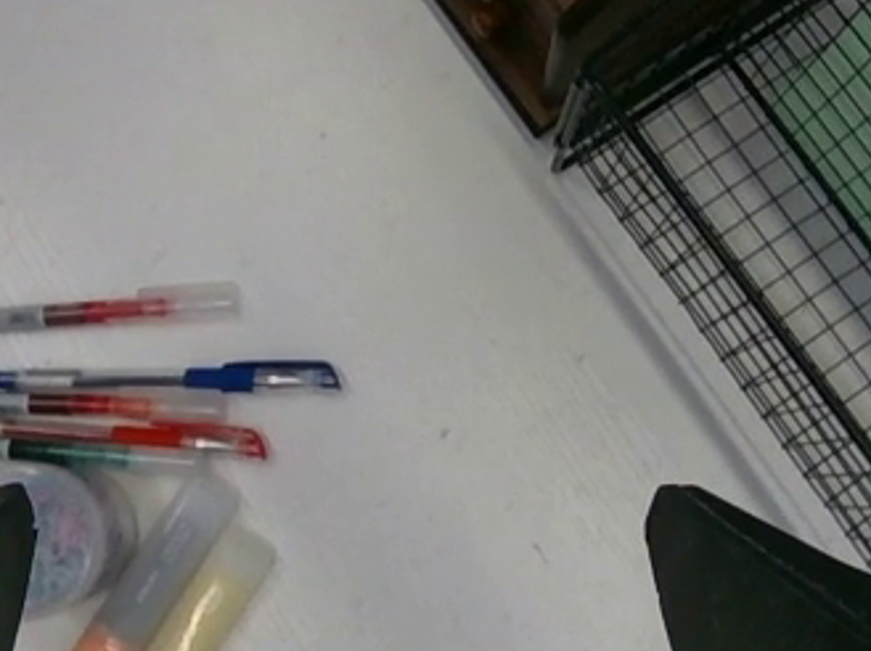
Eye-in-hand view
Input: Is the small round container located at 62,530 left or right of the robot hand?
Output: Left.
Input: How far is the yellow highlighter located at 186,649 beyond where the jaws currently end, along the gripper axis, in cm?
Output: 10.9 cm.
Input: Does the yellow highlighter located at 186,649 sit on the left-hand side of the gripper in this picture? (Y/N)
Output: Y.
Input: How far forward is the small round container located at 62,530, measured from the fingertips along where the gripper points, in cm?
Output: 13.2 cm.
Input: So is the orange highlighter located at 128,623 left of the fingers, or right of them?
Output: Left.
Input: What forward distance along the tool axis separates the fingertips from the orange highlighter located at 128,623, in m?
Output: 0.118 m.
